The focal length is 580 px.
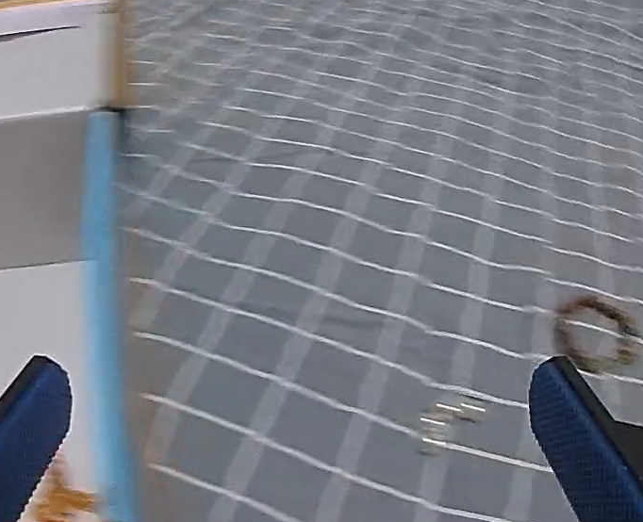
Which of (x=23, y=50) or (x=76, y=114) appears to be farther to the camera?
(x=23, y=50)

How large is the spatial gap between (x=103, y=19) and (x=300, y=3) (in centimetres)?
30.5

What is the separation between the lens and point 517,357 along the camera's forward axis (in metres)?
0.35

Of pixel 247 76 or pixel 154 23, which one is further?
pixel 154 23

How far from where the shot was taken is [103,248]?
0.24m

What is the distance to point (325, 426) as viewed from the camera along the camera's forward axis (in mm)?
310

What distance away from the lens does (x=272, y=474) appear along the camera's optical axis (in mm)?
287

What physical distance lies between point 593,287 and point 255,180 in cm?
26.7

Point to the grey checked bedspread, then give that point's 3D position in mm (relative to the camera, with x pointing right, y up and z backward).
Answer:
[480, 158], at (140, 88, -493)

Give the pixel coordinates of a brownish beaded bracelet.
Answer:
[598,333]

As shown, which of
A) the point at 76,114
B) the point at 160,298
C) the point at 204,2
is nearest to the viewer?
the point at 76,114

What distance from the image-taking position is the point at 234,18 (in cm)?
67.1

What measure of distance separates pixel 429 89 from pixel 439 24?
0.17 metres

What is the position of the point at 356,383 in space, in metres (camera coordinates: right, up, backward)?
(0.020, -0.070, -0.330)

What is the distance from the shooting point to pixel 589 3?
2.486 feet

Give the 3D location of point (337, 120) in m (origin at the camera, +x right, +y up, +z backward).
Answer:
(0.015, 0.127, -0.515)

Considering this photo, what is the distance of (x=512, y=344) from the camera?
35.3 centimetres

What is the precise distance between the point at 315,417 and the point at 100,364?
0.14m

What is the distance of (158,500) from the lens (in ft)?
0.89
